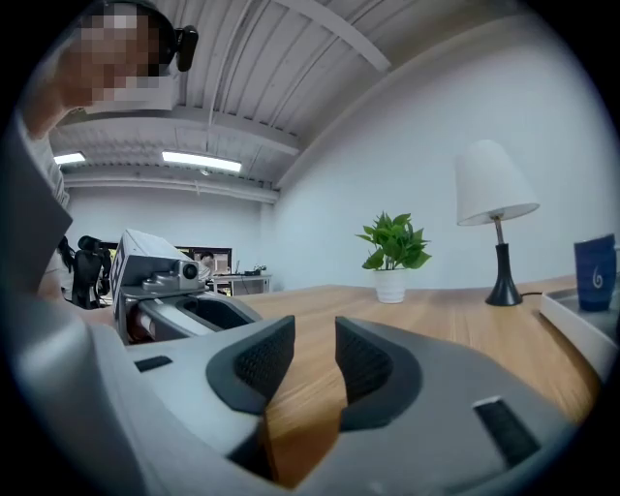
**which of pixel 304,156 and pixel 365,259 does the camera see from farther away**
pixel 304,156

**From the camera's point of view, is pixel 395,175 or pixel 200,244 farther away?**
pixel 200,244

**Can you tell if pixel 345,322 is more than 0.1 ft away from the camera? Yes or no?**
yes

**From pixel 345,322, how far is pixel 395,175? Give it in feet.**
about 4.2 ft

**More than 8 ft between the camera and pixel 275,215? Yes or no?**
yes

**Is pixel 384,282 more than 0.8 ft from where the picture was taken? Yes or no?**
yes

**Estimate the real-world distance between pixel 365,259 and pixel 304,156. Give it in feet.**
about 6.2 ft

**How far apart, point to point, are pixel 200,244 and pixel 275,215? Give it in feet.**
about 5.7 ft

